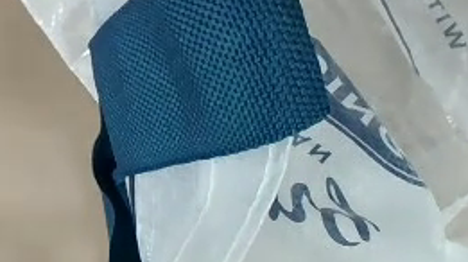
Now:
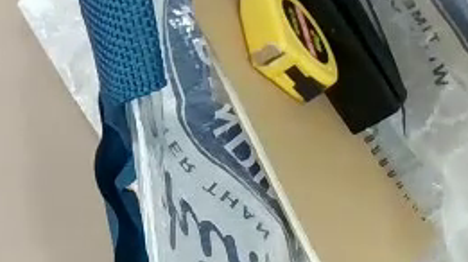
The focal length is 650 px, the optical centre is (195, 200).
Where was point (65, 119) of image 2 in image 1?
[53, 70]
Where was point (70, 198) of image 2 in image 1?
[62, 157]
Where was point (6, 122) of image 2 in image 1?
out of view
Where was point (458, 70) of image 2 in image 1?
out of view
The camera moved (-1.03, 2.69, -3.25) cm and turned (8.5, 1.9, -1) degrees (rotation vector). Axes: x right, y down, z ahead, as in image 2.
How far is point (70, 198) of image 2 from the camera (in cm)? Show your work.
In image 1: (62, 157)
Lens distortion: small
With the camera's turn undone = (62, 157) rotated by (-8.5, -1.9, 1) degrees = (39, 251)
Shift in y = 251 - 198 = 53 px
Pixels from centre = 251 - 200 = 51 px
Depth = (focal length * move down - pixels from centre * move ahead) / shift = (650 * 2.69 - 51 * (-3.25)) / 53 = (1748.5 - (-165.75)) / 53 = 1914.25 / 53 = 36.1 cm
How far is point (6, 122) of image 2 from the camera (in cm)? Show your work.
In image 1: out of view, so can't triangulate
Depth ~ 36.8 cm
